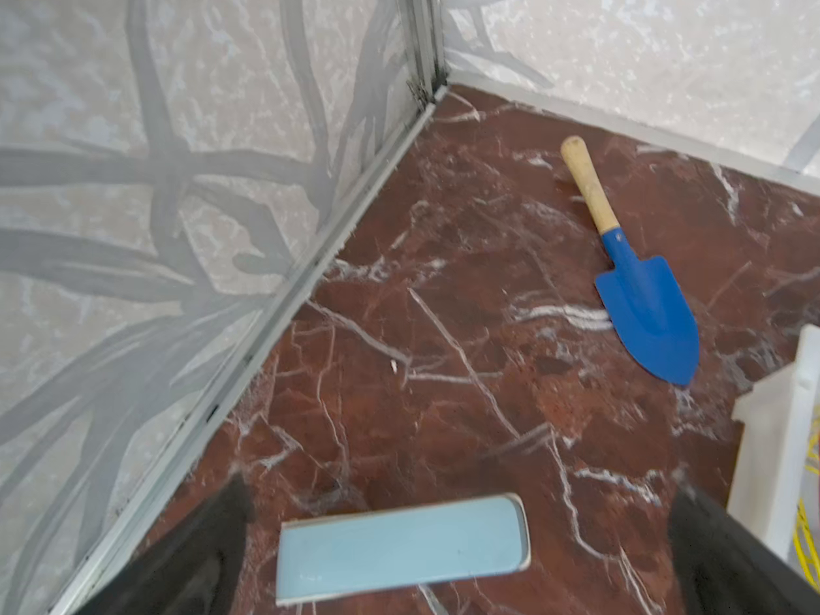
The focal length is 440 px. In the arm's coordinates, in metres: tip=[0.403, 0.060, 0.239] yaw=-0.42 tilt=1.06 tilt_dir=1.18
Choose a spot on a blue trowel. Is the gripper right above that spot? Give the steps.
Blue trowel: at (655, 326)
Where the gripper would land: (467, 550)
Gap right in the image ≈ 0.147 m
Gap up in the image ≈ 0.137 m
Image right, in the arm's axes = (cos(yaw), sin(yaw)) = (cos(-0.42), sin(-0.42)) = (0.913, -0.408)
Image up, in the arm's axes = (-sin(yaw), cos(yaw)) = (0.408, 0.913)
Move = gap right · image right + gap up · image up = 0.147 · (0.913, -0.408) + 0.137 · (0.408, 0.913) = (0.190, 0.065) m
Goal = tip + move = (0.403, 0.060) + (0.190, 0.065) = (0.593, 0.125) m
Length of the move = √(0.190² + 0.065²) = 0.201 m
Lined up (within 0.02 m)? 0.201 ≥ 0.02, so no
